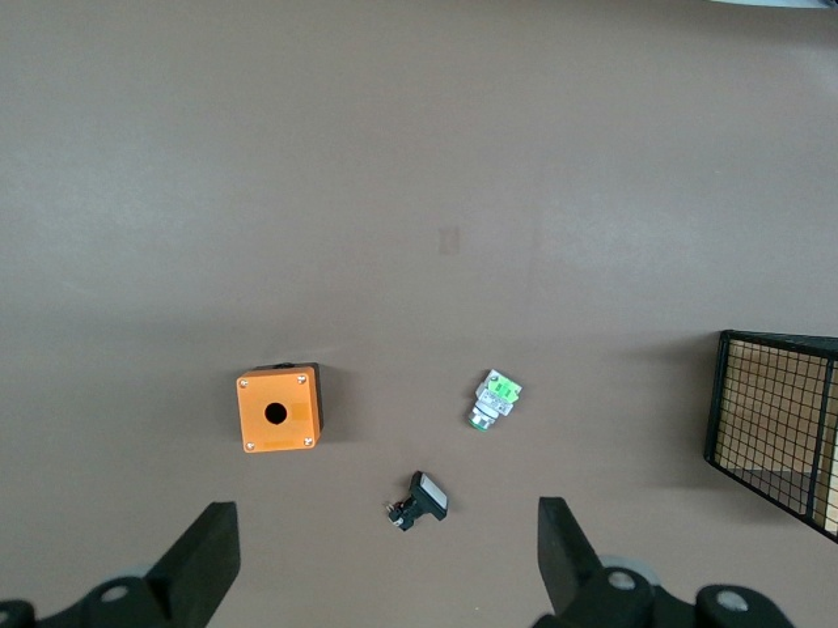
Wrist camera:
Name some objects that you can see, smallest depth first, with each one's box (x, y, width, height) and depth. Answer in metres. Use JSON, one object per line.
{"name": "black wire mesh basket", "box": [704, 331, 134, 211], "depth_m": 0.497}
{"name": "orange box", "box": [237, 364, 85, 89], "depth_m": 0.506}
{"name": "white and green connector", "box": [469, 370, 53, 62], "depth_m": 0.545}

